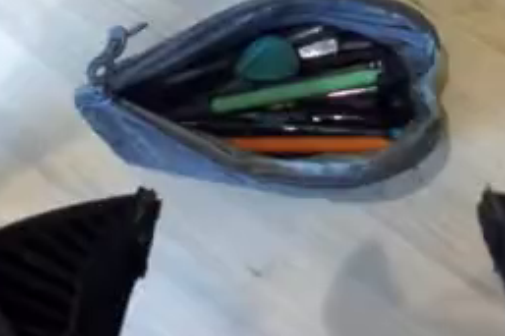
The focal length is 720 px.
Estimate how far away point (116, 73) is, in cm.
42.8
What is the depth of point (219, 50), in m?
0.446
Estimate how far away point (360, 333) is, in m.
0.469
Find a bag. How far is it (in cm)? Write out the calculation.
Location: (152, 140)
Edge pixels: (79, 88), (437, 88)
Apparent span = 437 − 79 = 358 px
True span ≈ 21.8 cm
Distance = focal length × true span / apparent span = 720 × 21.8 / 358 = 43.8 cm
